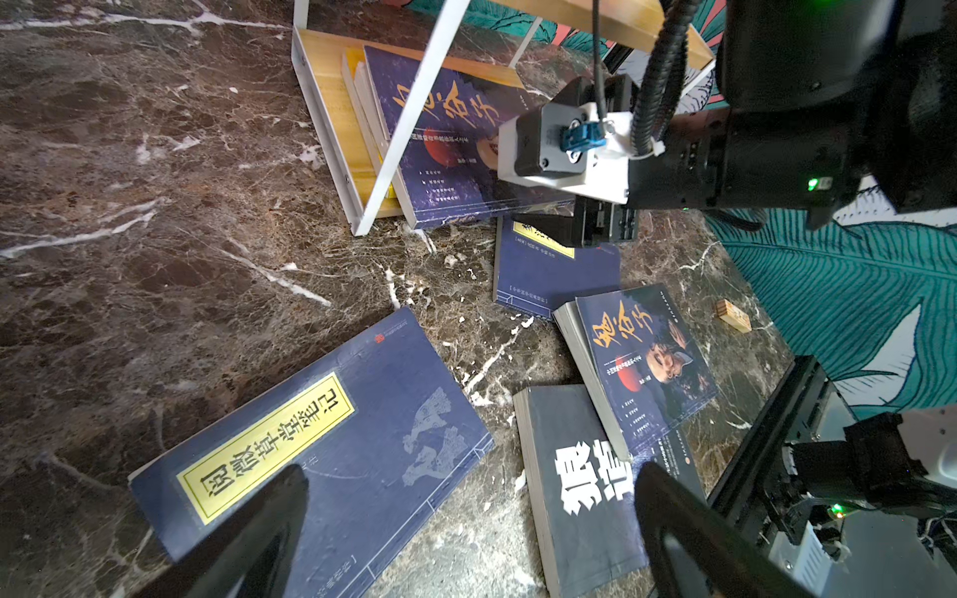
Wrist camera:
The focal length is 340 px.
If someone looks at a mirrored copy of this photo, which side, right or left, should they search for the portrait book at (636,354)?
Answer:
left
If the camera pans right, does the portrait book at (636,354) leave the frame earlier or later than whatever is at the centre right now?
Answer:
later
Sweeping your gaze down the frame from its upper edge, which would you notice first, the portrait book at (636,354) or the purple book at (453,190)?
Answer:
the purple book
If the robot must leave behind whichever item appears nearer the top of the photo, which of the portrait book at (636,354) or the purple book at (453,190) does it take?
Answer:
the portrait book
